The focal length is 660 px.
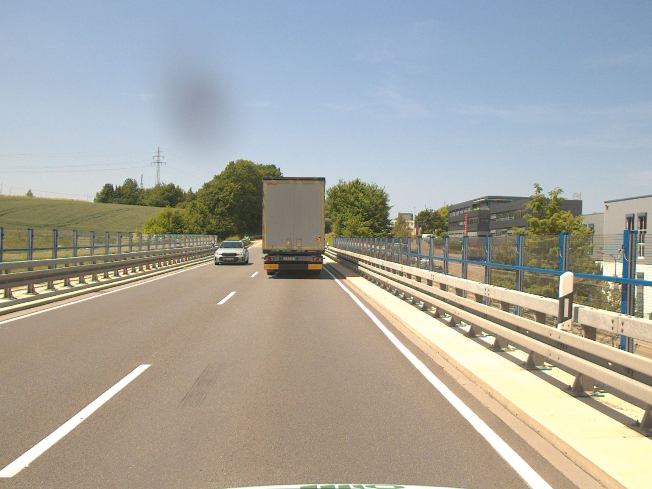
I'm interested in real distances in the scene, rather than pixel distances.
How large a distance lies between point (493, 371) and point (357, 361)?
1847 millimetres

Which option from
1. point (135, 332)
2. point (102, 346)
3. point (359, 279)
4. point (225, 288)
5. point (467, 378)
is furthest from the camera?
point (359, 279)

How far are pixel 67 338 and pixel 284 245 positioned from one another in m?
16.0

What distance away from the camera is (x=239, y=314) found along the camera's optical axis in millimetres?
14067

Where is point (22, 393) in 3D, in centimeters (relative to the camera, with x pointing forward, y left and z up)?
(694, 322, -150)

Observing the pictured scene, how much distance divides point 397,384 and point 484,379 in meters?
0.95

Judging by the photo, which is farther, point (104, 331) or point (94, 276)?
point (94, 276)

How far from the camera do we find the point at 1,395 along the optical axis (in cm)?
662

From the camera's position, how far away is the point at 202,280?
2496 cm

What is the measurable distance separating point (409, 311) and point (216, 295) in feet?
21.6

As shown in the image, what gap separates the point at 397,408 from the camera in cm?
632

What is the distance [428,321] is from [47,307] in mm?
8776

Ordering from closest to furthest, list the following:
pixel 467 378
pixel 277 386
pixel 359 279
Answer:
pixel 277 386
pixel 467 378
pixel 359 279

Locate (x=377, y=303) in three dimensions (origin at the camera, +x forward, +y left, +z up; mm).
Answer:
(16433, -1284, -1413)

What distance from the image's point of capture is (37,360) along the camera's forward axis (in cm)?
860

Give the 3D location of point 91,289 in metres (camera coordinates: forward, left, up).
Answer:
(19.15, 6.86, -1.24)

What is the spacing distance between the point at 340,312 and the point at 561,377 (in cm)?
761

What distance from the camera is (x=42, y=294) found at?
1702 cm

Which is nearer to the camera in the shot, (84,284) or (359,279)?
(84,284)

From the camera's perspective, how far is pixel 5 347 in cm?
960

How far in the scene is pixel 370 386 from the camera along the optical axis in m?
7.28

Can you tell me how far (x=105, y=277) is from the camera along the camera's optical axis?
23313 mm

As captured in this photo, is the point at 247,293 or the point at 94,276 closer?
the point at 247,293
